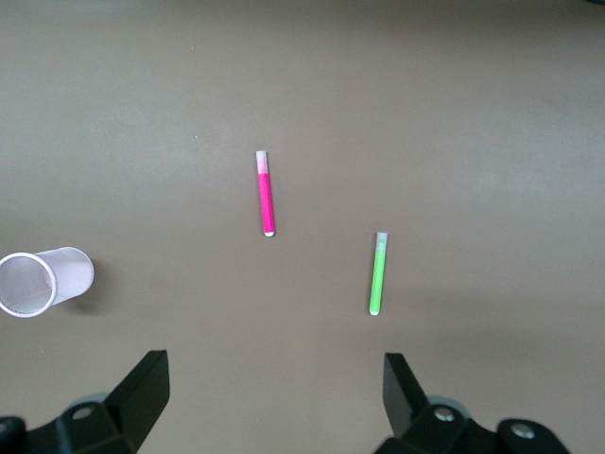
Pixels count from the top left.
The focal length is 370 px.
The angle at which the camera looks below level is 85°.
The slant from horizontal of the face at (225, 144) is 0°.
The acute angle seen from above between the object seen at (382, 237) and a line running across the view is 86°.
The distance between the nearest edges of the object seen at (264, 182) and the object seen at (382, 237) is 159 millimeters.
